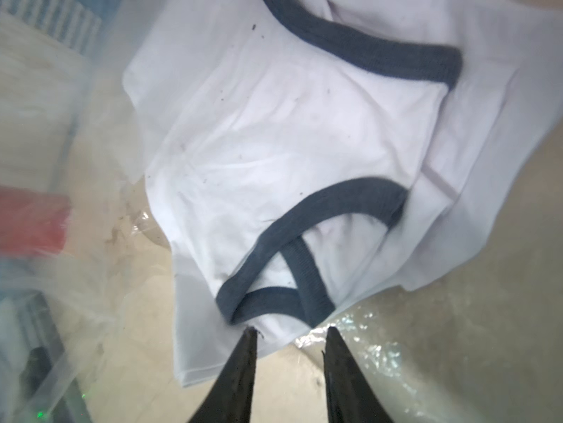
Weighing point (405, 331) against point (58, 313) for camera distance, the nearer is point (405, 331).
From the viewpoint of this photo, point (545, 21) is ten centimetres away.
Between point (138, 388) and point (307, 255), the one that lies farther from the camera is point (138, 388).
Between point (209, 401) and point (130, 276), the object deeper in the scene is point (130, 276).
